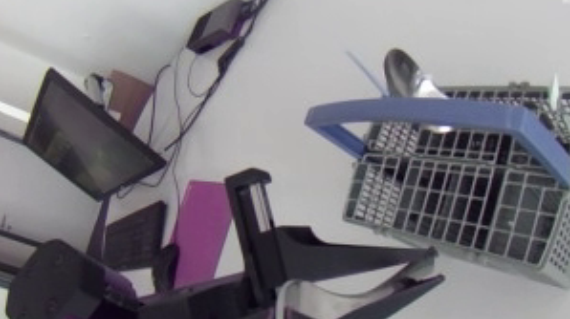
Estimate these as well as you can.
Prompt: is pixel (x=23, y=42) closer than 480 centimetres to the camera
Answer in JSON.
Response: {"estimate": true}

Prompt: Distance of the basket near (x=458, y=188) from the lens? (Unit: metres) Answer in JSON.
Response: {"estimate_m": 0.338}

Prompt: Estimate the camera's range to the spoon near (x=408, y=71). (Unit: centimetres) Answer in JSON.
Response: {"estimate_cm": 30.8}

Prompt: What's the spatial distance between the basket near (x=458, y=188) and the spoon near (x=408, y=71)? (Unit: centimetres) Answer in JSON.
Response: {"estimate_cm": 10.6}

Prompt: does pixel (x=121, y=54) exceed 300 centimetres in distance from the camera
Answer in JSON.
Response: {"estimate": false}

